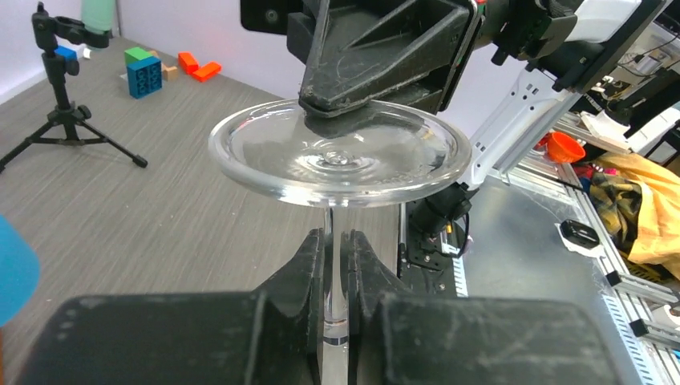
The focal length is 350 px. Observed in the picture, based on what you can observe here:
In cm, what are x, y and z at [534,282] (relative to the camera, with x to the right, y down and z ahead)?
(39.1, 18.0, 69.2)

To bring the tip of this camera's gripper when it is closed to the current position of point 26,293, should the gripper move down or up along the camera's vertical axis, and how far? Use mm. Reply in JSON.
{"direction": "down", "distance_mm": 50}

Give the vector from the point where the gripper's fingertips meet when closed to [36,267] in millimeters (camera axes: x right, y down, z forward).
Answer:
(-218, 36, 100)

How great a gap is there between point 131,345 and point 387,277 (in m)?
0.069

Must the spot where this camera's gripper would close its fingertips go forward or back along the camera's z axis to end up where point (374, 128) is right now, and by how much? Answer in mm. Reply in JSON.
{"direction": "back", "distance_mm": 24}

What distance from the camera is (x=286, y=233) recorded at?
57.4 centimetres

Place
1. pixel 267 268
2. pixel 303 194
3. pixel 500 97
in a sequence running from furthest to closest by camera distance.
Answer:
1. pixel 500 97
2. pixel 267 268
3. pixel 303 194

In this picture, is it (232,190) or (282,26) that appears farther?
(232,190)

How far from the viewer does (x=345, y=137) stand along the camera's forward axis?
0.120 metres

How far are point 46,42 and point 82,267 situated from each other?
28.3 centimetres

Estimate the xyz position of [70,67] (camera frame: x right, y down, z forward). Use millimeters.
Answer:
(-356, -166, 453)

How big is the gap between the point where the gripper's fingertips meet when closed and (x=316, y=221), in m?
0.463

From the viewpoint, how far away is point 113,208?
50.2cm

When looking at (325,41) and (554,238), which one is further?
(554,238)

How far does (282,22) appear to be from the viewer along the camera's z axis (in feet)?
0.753

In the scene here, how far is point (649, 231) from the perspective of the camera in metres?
0.983

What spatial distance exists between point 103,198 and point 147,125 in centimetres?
18.2

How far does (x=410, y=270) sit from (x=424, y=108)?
481 mm

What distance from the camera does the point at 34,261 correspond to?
248 millimetres

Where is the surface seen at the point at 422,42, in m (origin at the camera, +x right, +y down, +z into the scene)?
(0.031, -0.056, 0.128)

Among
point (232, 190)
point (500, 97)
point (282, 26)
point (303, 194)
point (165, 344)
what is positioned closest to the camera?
point (165, 344)

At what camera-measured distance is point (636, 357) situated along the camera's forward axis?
647mm

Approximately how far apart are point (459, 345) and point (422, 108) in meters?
0.147

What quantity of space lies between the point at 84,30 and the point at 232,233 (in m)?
0.326

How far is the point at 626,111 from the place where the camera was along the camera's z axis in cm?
125.9

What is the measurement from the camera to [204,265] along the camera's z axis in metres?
0.491

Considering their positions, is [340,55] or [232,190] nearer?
[340,55]
